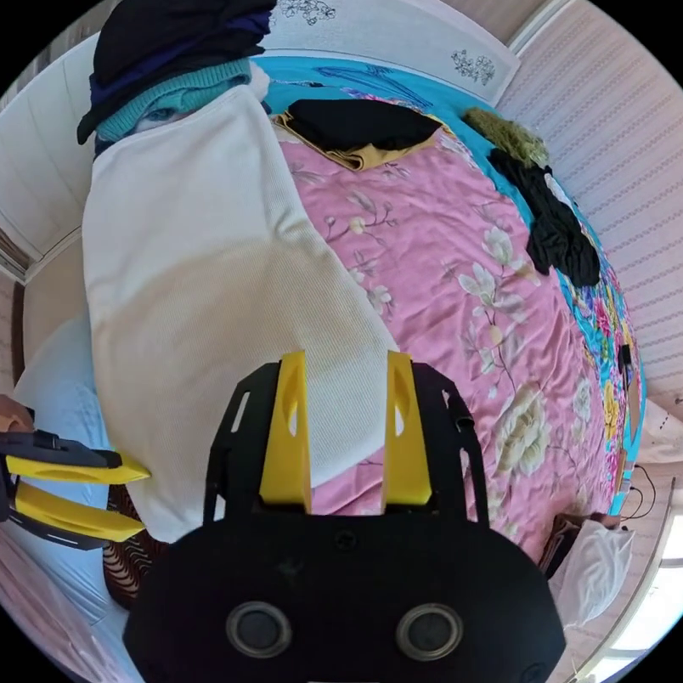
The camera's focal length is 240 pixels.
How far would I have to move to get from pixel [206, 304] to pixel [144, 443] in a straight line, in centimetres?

21.0 centimetres

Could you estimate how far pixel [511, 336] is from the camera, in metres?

0.491 metres

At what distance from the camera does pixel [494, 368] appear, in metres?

0.458 metres

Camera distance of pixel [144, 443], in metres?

0.238 metres

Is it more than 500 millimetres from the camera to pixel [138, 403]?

no

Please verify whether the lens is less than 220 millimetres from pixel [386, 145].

no

